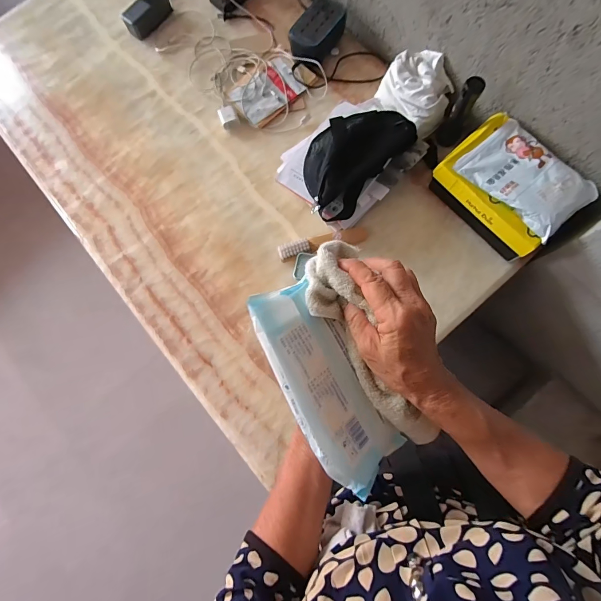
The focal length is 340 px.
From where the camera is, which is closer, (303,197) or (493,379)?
(303,197)

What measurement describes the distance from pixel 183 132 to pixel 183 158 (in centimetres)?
7.7

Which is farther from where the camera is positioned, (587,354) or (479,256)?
(587,354)

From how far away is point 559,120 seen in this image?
2.102ft

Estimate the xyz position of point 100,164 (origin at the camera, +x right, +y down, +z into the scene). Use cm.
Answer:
(-50.4, -34.3, 85.0)

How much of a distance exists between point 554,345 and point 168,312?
1001mm

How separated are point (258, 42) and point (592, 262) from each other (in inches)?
36.89

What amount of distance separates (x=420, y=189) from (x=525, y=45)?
0.963 ft

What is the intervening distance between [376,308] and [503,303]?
851mm

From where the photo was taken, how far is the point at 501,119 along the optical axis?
700 mm

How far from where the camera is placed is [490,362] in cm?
133.7

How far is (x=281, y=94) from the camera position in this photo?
849 millimetres

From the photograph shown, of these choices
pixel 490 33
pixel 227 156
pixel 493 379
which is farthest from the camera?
pixel 493 379

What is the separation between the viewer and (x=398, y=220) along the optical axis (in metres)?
0.77

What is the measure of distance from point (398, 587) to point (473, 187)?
2.194 feet

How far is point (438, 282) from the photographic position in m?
0.74

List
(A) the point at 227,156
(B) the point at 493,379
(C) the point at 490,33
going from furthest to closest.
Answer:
(B) the point at 493,379 > (A) the point at 227,156 > (C) the point at 490,33

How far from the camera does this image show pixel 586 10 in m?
0.51

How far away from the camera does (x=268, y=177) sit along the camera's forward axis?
81.7cm

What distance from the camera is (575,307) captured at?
77.5cm

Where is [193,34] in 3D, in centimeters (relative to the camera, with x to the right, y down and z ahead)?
(-28.5, -71.0, 90.1)

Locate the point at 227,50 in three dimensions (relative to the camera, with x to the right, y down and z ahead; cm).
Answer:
(-19.3, -65.5, 88.5)

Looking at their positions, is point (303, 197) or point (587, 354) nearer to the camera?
point (303, 197)
